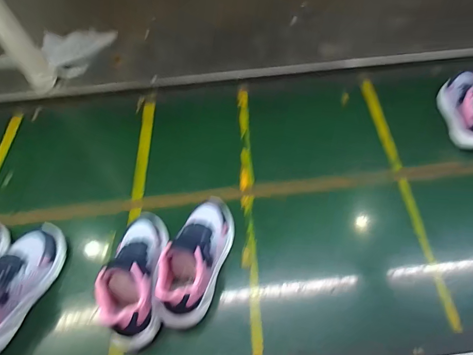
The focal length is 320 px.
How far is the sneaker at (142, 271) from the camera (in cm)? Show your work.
Opposite edges: (145, 211), (133, 352)
Actual size across the line of sight ≈ 24.8 cm
Size in pixels = √((145 − 133)² + (352 − 211)²) = 142 px
Distance = focal length × actual size / size in pixels = 320 × 24.8 / 142 = 55.9 cm
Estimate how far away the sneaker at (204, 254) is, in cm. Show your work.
Opposite edges: (216, 197), (168, 327)
Actual size across the line of sight ≈ 25.1 cm
Size in pixels = √((216 − 168)² + (327 − 197)²) = 139 px
Distance = focal length × actual size / size in pixels = 320 × 25.1 / 139 = 57.8 cm
